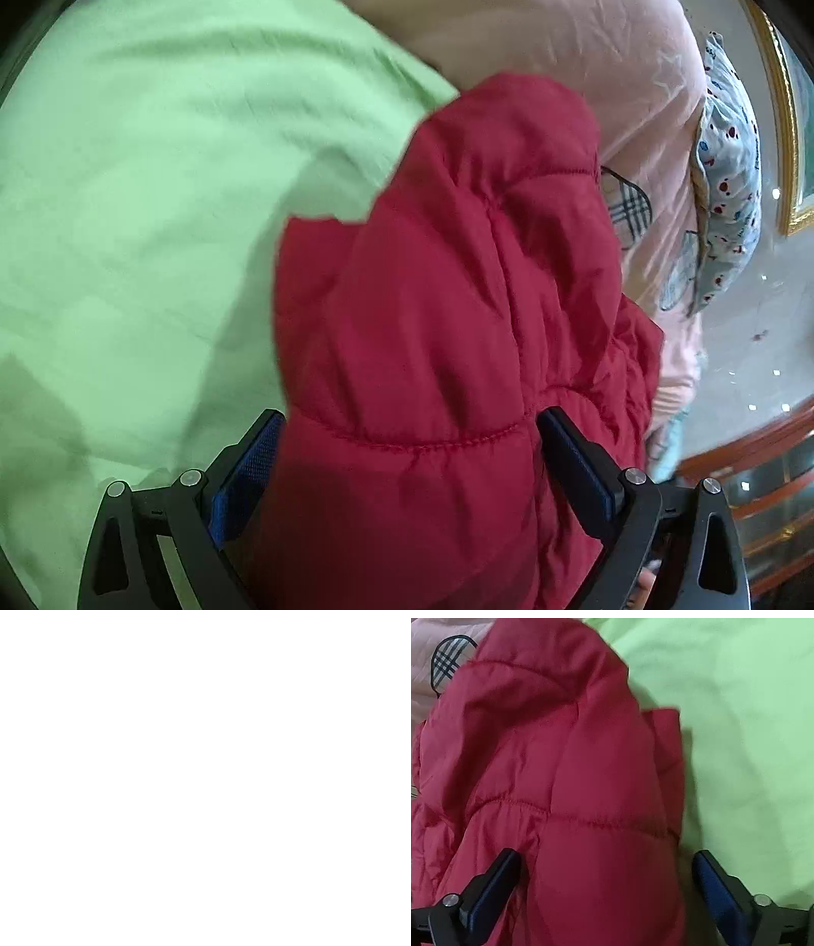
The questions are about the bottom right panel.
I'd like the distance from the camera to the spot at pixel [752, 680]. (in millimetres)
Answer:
about 127 mm
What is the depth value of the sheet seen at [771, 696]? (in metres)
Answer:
about 0.115 m
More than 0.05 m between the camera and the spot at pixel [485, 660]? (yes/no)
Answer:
yes
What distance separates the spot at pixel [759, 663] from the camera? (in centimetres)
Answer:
about 12.5 cm
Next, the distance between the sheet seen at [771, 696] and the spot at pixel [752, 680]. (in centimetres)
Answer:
about 1.9 cm
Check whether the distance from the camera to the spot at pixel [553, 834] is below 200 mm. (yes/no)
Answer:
yes
